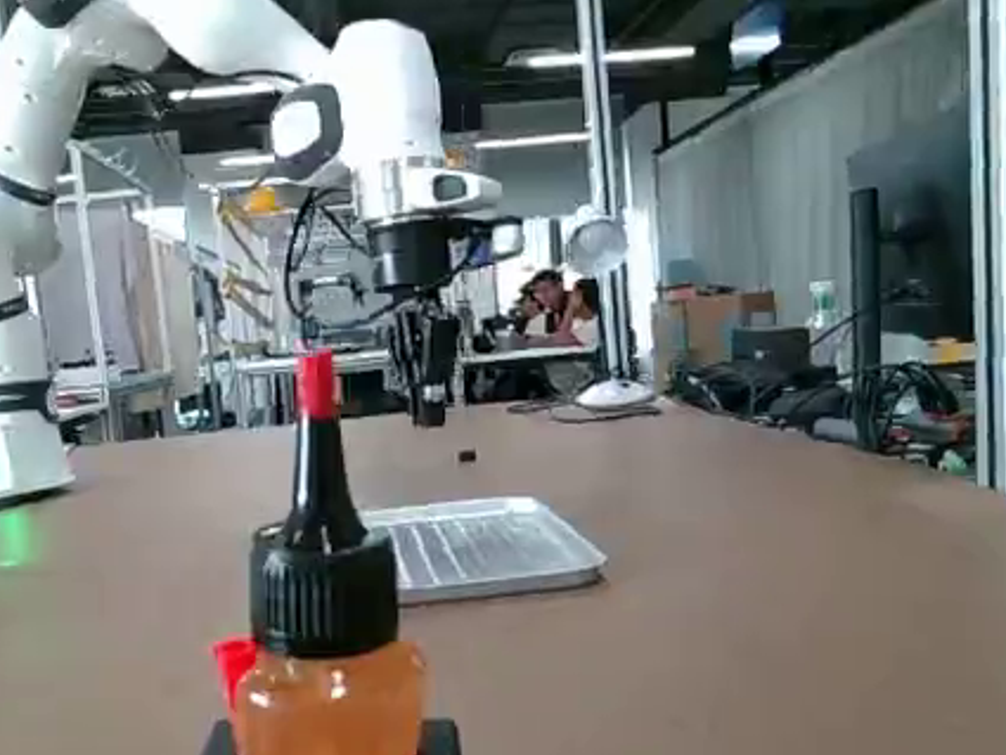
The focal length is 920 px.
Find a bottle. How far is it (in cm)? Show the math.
Position in the image: (327, 706)
Edges: (242, 676), (422, 676)
Size in pixels = 422 - 242 = 180 px
True size: about 2.5 cm
Distance = focal length * true size / size in pixels = 920 * 2.5 / 180 = 12.8 cm
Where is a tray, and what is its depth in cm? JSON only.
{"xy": [465, 550], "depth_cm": 69.8}
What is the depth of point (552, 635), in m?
0.516
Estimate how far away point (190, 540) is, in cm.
85.4
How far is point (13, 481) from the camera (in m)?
1.133
